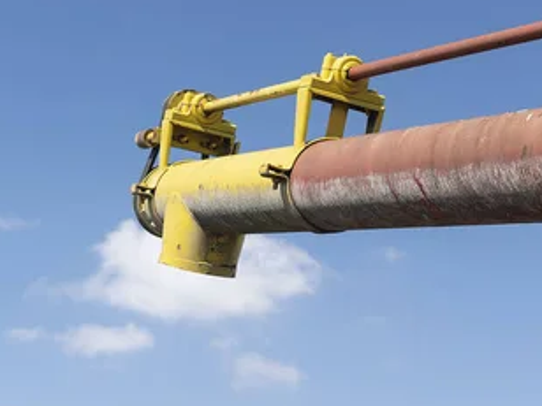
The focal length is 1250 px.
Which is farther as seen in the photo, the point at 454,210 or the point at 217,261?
the point at 217,261

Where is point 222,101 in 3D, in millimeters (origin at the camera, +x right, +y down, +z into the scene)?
(-377, -795, 9755)

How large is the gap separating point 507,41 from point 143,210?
12.9 ft

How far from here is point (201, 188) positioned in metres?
8.89

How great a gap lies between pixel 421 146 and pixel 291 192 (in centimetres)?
130

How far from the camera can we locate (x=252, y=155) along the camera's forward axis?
27.2 feet

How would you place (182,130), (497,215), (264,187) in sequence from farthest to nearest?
1. (182,130)
2. (264,187)
3. (497,215)

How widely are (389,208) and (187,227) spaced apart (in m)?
2.42

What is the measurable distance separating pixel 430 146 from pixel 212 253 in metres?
2.92

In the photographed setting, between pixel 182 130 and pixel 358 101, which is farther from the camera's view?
pixel 182 130

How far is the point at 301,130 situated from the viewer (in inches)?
313

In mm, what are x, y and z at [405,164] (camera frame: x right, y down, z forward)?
(736, -211, 6804)

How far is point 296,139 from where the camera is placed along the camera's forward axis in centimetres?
792

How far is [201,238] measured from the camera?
9.11 metres

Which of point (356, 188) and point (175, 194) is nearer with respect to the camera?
point (356, 188)

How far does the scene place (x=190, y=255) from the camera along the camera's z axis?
9.14 metres

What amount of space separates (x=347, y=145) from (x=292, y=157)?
0.50m

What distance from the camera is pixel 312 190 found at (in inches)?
299

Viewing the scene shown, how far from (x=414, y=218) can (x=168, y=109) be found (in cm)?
355

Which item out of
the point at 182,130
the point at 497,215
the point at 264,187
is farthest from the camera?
the point at 182,130

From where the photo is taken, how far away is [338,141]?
7.60 metres

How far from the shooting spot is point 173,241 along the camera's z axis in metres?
9.18

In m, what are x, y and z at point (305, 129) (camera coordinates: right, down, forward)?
(0.22, -0.47, 7.99)
